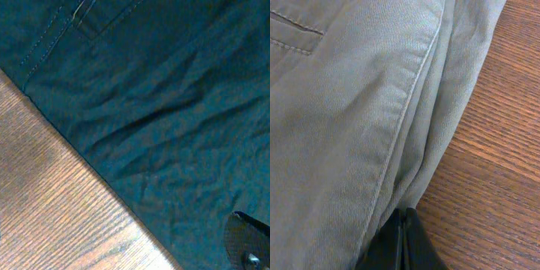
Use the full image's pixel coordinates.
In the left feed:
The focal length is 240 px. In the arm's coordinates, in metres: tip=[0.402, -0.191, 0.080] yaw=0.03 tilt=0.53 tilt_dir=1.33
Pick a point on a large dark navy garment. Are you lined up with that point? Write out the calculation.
Large dark navy garment: at (211, 112)
Where the gripper would land: (92, 189)
Error right in the picture ≈ 0.101 m
Error up in the picture ≈ 0.062 m
Picture right, in the arm's axes = (cos(yaw), sin(yaw)) = (cos(0.03), sin(0.03)) = (1.000, 0.030)
Picture up, in the arm's axes = (-sin(yaw), cos(yaw)) = (-0.030, 1.000)
Move = error right · picture right + error up · picture up = 0.101 · (1.000, 0.030) + 0.062 · (-0.030, 1.000) = (0.099, 0.065) m
New position = tip + move = (0.402, -0.191) + (0.099, 0.065) = (0.501, -0.126) m
Distance to move = √(0.099² + 0.065²) = 0.118 m
Lined up (within 0.02 m)? 0.118 ≥ 0.02, so no
